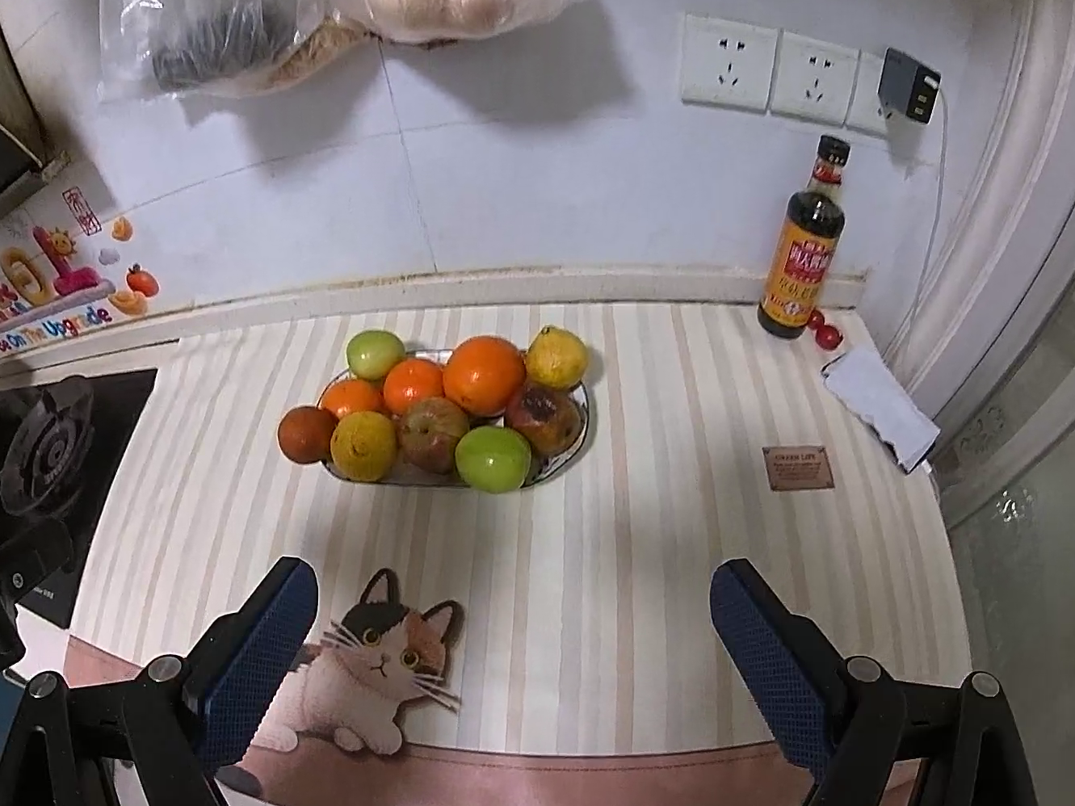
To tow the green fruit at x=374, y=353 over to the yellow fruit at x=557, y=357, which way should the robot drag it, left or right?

right

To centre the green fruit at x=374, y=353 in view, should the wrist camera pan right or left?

left

